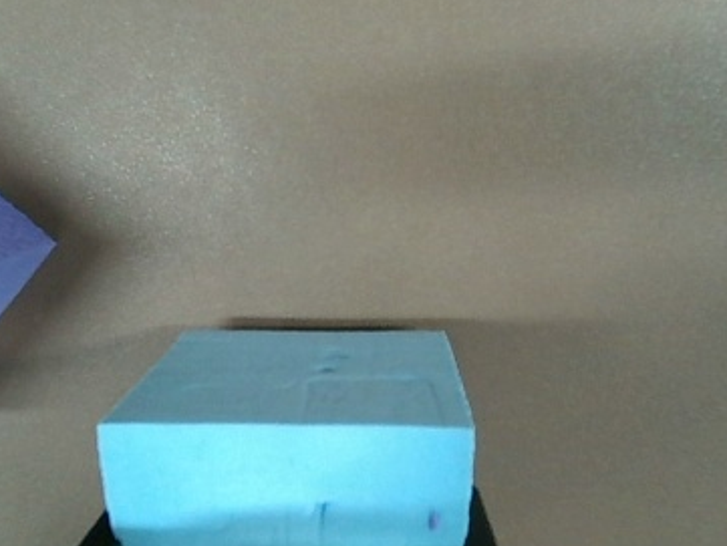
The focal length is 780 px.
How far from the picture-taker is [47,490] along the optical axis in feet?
0.678

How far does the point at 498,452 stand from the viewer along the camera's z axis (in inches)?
7.85

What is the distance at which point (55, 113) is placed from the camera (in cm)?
19.0

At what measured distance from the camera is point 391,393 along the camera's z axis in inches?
5.49

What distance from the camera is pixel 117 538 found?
0.133 m

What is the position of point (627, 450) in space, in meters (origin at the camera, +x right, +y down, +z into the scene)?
(0.066, 0.044, 0.198)

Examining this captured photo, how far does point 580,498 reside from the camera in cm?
20.1

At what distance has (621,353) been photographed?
7.63 inches

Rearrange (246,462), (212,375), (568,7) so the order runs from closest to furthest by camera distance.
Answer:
(246,462) < (212,375) < (568,7)

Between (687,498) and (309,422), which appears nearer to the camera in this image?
(309,422)

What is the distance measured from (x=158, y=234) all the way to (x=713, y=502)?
0.510 ft

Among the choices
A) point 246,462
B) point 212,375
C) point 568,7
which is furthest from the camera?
point 568,7

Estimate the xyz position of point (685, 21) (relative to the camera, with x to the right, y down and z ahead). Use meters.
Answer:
(0.075, -0.058, 0.180)

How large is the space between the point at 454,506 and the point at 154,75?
0.405 ft

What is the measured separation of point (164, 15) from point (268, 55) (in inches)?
1.07

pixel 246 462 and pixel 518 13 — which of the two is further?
pixel 518 13

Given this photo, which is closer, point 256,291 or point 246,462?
point 246,462

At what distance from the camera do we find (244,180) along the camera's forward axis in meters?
0.191

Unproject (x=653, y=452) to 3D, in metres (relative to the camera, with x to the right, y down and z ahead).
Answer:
(0.073, 0.045, 0.198)

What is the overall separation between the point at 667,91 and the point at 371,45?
0.070 metres

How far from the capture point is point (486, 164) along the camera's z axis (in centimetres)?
18.8

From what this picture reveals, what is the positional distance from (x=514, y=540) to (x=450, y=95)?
114mm

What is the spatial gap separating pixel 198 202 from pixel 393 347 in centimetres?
6.2
